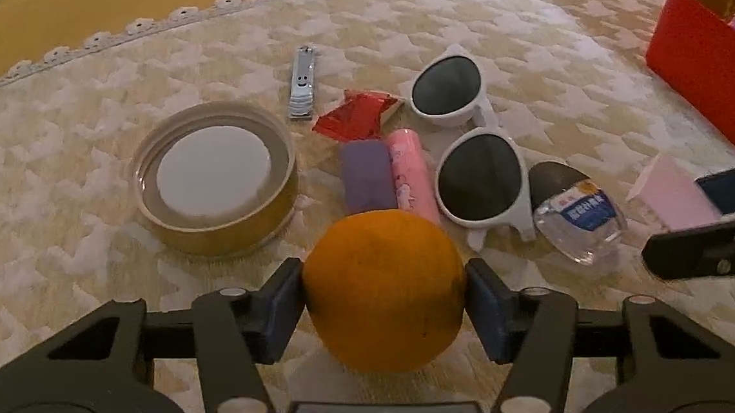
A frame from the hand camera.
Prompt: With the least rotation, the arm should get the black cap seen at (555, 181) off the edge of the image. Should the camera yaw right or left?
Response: left

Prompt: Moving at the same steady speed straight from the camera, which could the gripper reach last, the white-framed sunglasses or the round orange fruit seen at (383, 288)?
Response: the white-framed sunglasses

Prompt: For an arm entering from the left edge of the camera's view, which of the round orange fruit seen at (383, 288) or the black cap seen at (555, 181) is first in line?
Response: the round orange fruit

